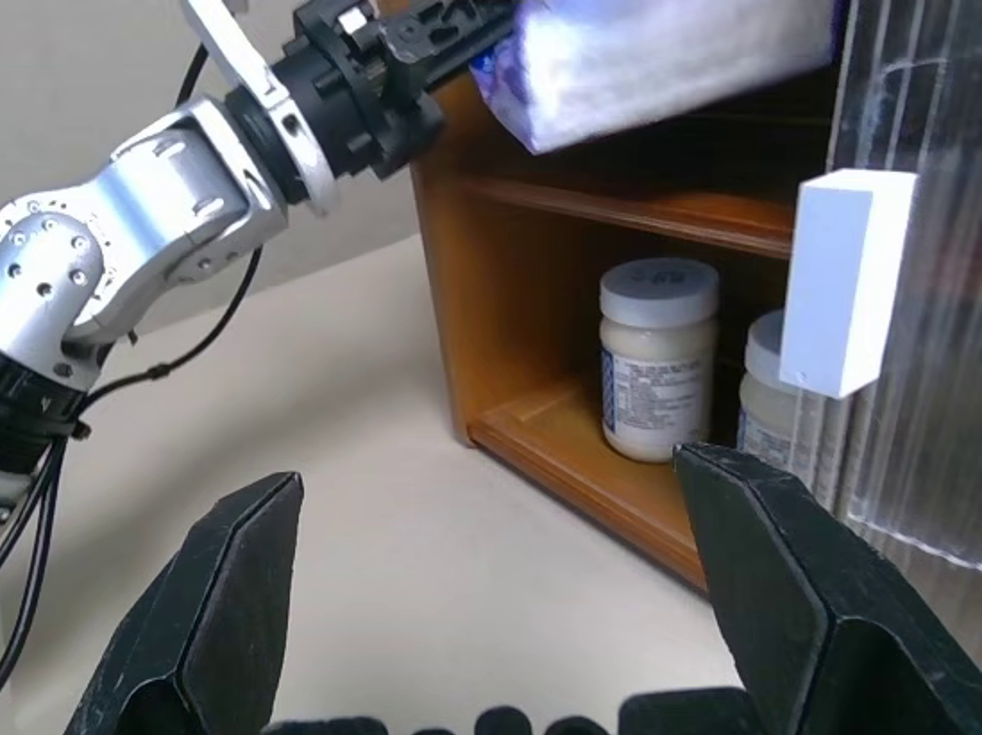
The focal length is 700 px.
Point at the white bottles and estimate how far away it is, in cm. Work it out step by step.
Position in the image: (659, 358)
Edge pixels: (659, 258), (659, 462)
Apparent span = 462 - 258 = 204 px
Real span ≈ 10.2 cm
Distance from the camera = focal length × real span / apparent span = 700 × 10.2 / 204 = 35.0 cm
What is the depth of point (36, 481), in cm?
26.9
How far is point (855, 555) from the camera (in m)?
0.074
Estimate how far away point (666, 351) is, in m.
0.327
